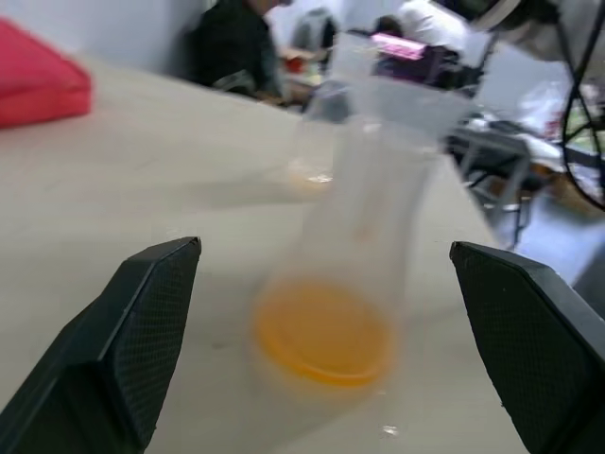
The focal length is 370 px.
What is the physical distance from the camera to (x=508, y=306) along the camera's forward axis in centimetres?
7.5

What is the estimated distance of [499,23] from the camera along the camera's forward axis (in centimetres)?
32.1

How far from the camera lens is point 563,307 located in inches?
2.48

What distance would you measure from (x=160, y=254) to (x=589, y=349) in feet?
0.257

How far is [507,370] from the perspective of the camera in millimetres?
75

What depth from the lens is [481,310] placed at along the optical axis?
0.281ft

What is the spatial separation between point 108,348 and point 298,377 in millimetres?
151

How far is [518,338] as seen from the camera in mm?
71

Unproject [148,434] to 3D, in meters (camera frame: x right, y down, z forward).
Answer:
(-0.028, 0.038, 0.067)

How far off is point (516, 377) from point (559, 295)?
0.061ft

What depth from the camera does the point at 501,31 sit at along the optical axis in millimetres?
328

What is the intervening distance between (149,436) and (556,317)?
7.5 cm

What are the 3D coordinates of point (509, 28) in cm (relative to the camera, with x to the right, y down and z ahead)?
(18.1, -17.4, 32.2)

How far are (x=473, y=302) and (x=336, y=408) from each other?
0.120 meters

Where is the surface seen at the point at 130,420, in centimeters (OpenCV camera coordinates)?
(-2.9, 3.2, 6.2)

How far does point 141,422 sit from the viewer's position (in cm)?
6.5

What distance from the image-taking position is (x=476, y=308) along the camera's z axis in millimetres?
89
